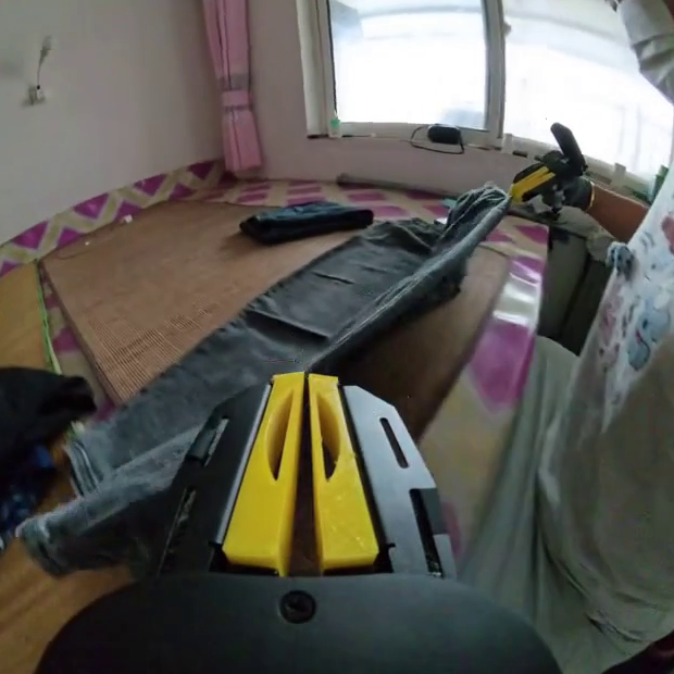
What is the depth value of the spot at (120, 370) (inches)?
The spot at (120, 370) sits about 19.0 in away.
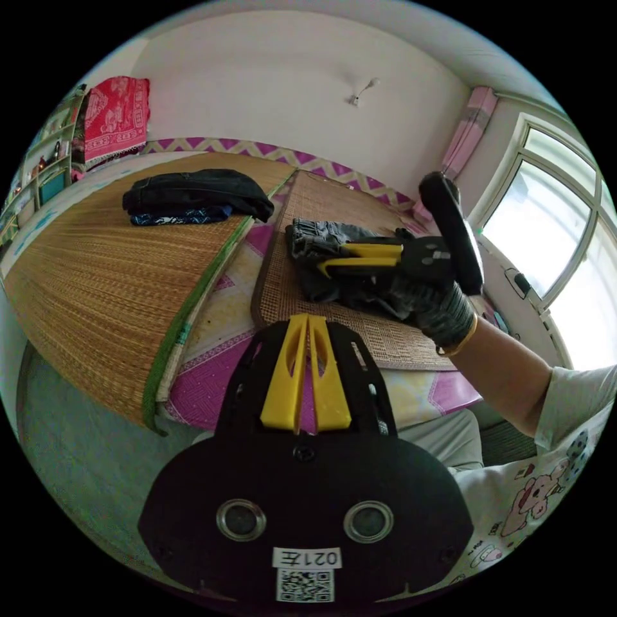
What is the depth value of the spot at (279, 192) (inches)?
The spot at (279, 192) sits about 33.2 in away.
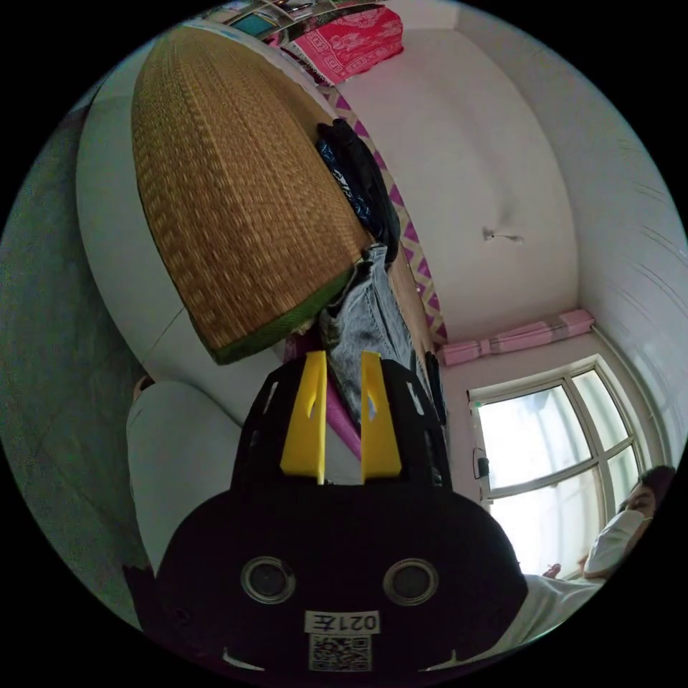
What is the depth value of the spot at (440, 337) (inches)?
The spot at (440, 337) sits about 108.0 in away.
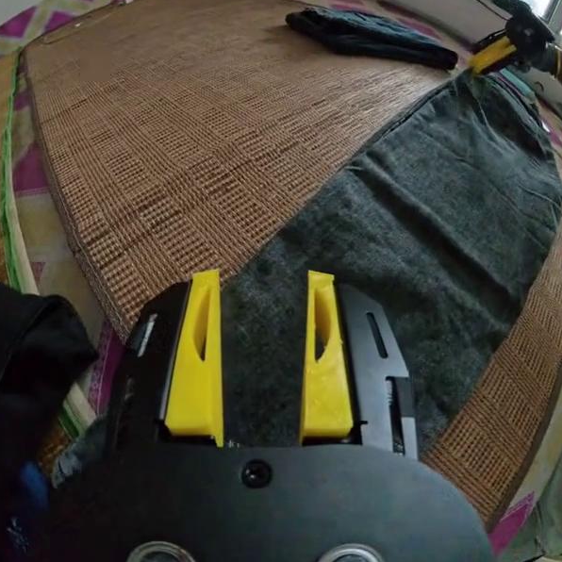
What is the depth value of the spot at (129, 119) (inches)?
The spot at (129, 119) sits about 13.5 in away.
